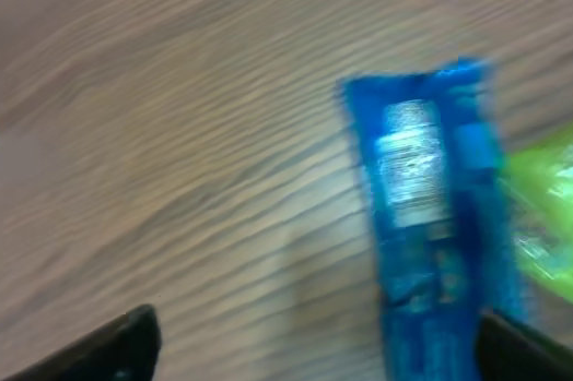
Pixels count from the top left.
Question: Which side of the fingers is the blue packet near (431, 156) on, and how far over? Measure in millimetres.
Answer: 43 millimetres to the right

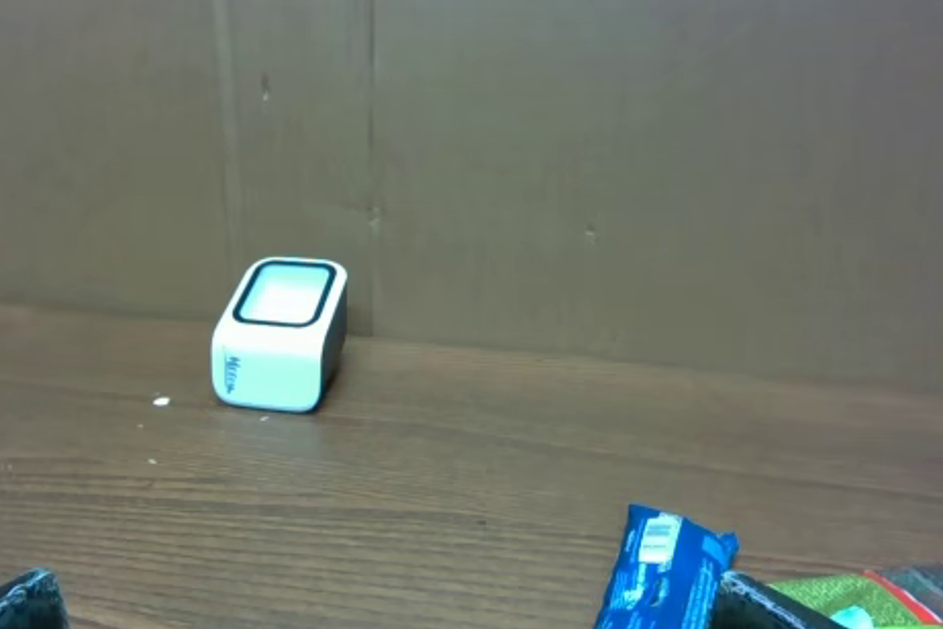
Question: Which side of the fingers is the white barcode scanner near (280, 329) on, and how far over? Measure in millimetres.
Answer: 80 millimetres to the left

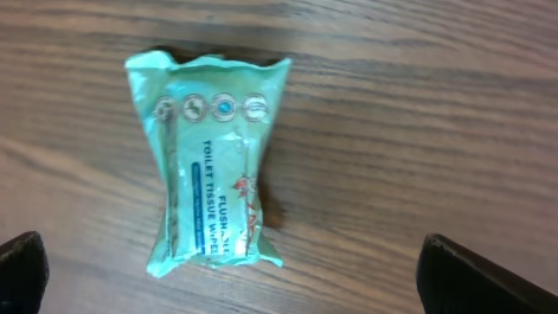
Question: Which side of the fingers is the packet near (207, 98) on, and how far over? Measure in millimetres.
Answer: 11 millimetres to the left

